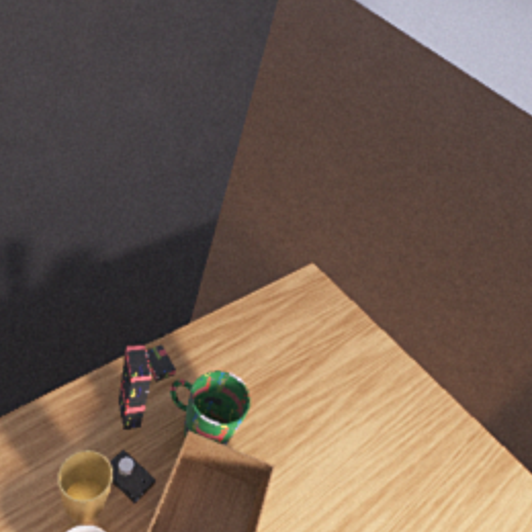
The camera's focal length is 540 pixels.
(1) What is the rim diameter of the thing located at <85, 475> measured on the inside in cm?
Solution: 7 centimetres.
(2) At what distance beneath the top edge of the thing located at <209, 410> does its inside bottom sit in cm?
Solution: 11 centimetres.
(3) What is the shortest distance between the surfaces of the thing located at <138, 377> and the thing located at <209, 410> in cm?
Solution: 5 centimetres.
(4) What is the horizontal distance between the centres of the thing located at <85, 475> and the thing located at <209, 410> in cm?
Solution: 22 centimetres.
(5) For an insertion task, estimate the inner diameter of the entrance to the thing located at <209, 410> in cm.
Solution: 9 centimetres.
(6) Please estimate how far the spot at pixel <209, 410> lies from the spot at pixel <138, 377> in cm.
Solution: 21 centimetres.
